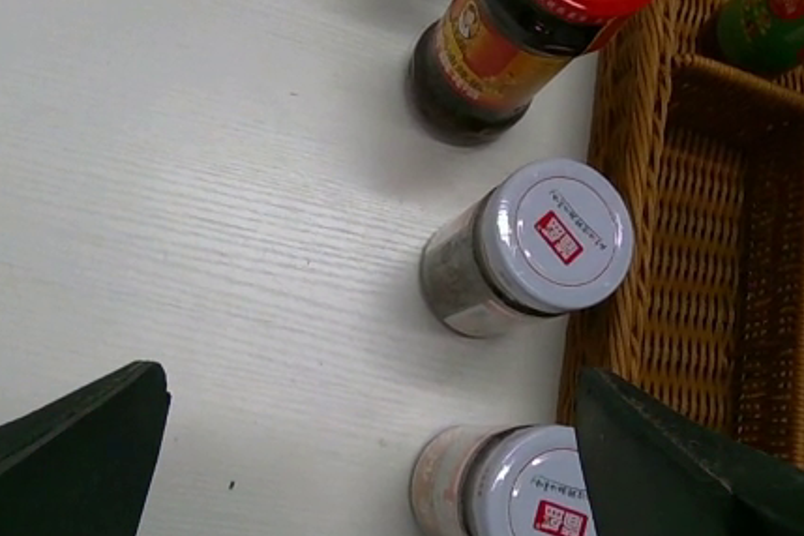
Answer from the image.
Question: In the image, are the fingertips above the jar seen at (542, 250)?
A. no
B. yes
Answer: A

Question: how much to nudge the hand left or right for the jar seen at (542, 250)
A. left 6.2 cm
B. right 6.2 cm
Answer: B

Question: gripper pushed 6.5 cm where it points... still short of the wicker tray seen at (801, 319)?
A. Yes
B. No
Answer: A

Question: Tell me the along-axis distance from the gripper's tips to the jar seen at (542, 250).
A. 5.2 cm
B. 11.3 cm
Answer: B

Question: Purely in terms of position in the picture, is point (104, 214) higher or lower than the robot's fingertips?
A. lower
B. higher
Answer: B

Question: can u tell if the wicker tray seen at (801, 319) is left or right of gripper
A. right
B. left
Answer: A

